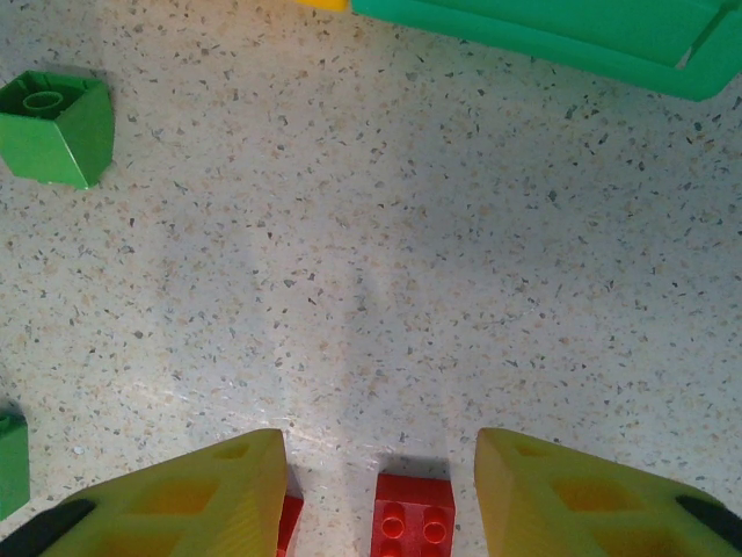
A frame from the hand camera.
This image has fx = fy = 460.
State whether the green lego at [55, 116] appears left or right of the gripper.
Left.

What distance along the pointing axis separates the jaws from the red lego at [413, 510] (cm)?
~5.1 cm.

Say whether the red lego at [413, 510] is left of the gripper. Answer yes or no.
No.

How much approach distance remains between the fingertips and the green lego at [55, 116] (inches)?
~4.2 in.

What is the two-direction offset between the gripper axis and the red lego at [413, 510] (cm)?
Right by 1.4 cm, down by 8.5 cm.

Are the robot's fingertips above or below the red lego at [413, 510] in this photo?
Above.

